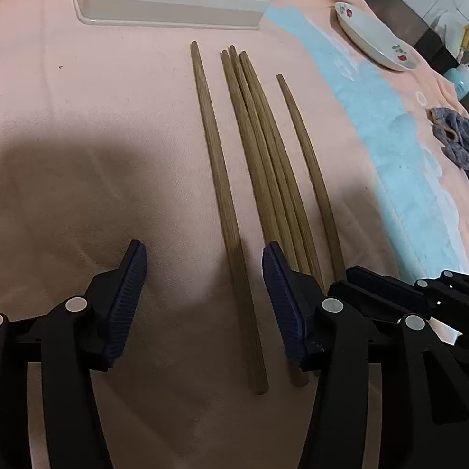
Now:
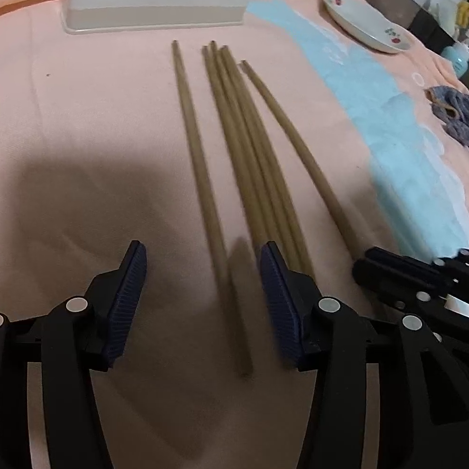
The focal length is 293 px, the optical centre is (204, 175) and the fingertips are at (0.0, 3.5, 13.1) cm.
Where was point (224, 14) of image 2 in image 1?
[243, 18]
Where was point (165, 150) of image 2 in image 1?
[185, 159]
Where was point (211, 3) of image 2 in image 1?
[231, 6]
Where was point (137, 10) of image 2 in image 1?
[157, 5]
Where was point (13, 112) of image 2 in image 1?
[22, 105]
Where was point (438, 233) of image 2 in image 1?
[434, 256]
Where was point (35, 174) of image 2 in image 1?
[42, 172]
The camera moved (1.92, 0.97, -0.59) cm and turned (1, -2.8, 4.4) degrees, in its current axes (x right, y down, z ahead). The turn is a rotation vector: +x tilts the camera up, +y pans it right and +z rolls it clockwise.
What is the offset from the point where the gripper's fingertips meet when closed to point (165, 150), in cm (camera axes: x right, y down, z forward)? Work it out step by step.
Match in image 1: (185, 159)
Lens distortion: small
Corrected for the turn = (185, 159) rotated by (-1, 2.8, -4.4) degrees = (198, 165)
Disparity in x = 198 - 165 = 33 px
Pixels from centre = 198 - 204 = -6 px
Depth = (focal length × move right - pixels from centre × move ahead) / disparity = (293 × 1.92 - (-6) × (-0.59)) / 33 = (562.56 - 3.54) / 33 = 559.02 / 33 = 16.9 cm
Right of the camera = (x - centre x) × depth / focal length = (165 - 204) × 16.9 / 293 = -2.2 cm
Down from the camera = (y - centre y) × depth / focal length = (150 - 175) × 16.9 / 293 = -1.4 cm
From the fingertips = (right, down, depth) - fingertips = (-2.2, -1.4, 16.9) - (0.0, 3.5, 13.1) = (-2.2, -4.9, 3.8) cm
If I closed now, would that point be between the fingertips? no
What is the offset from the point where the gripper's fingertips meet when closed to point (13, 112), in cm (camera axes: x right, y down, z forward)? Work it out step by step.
Match in image 1: (22, 105)
Lens distortion: too large to triangulate
Depth ≈ 14.9 cm
Right of the camera ≈ -11.6 cm
Down from the camera ≈ -3.8 cm
From the fingertips = (right, down, depth) - fingertips = (-11.6, -3.8, 14.9) - (0.0, 3.5, 13.1) = (-11.6, -7.3, 1.8) cm
If I closed now, would that point be between the fingertips? no
